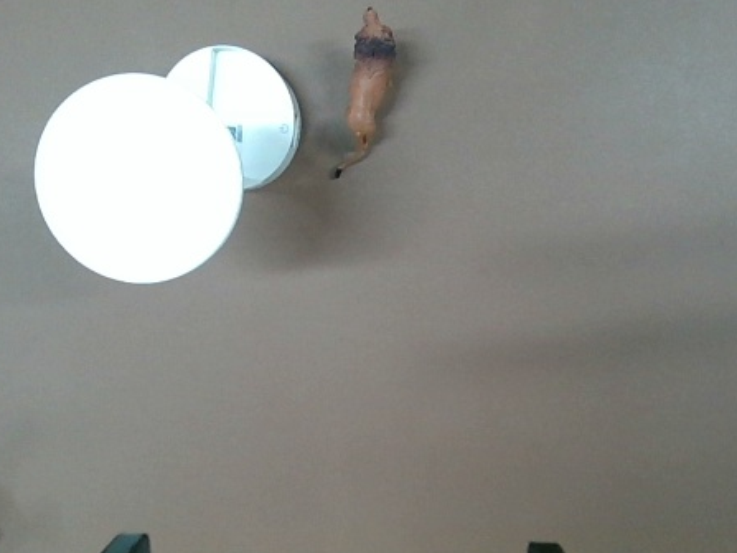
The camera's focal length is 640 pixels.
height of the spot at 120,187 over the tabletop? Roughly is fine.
Relative to the tabletop, the height of the spot at 120,187 is 0.22 meters.
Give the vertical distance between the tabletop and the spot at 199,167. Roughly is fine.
The spot at 199,167 is 0.22 meters above the tabletop.
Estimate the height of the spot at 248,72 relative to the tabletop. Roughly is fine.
Relative to the tabletop, the height of the spot at 248,72 is 0.03 meters.
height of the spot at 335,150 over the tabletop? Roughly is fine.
The spot at 335,150 is 0.00 meters above the tabletop.
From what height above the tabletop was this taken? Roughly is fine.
The camera is 0.59 meters above the tabletop.
